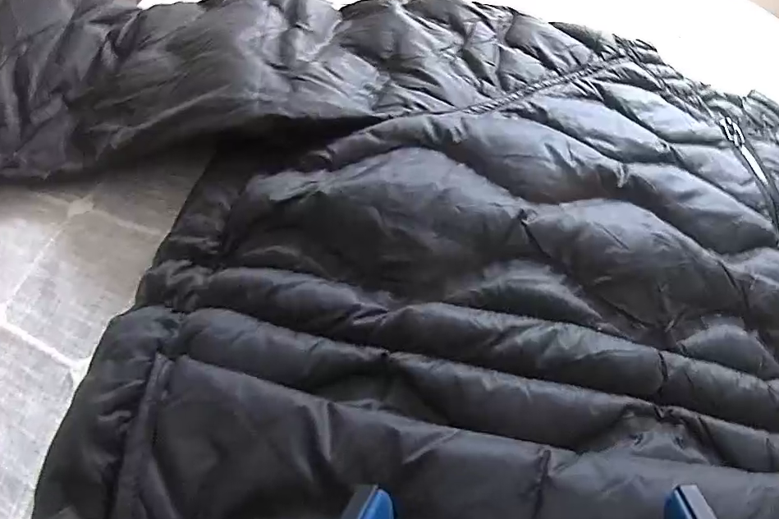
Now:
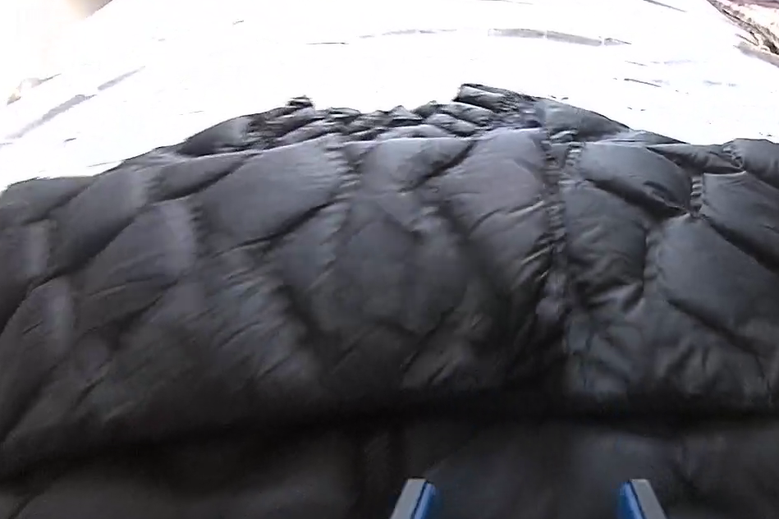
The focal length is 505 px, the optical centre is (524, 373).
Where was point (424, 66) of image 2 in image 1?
[727, 75]
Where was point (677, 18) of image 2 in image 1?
out of view
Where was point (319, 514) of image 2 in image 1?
out of view
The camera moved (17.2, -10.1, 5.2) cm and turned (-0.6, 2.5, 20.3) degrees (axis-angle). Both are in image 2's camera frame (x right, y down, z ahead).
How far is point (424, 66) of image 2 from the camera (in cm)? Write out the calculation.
Same point in image 1: (727, 75)
Lens distortion: too large to triangulate
Estimated depth ≈ 41.1 cm
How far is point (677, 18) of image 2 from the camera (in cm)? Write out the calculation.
Same point in image 1: out of view, so can't triangulate
Estimated depth ≈ 66.9 cm
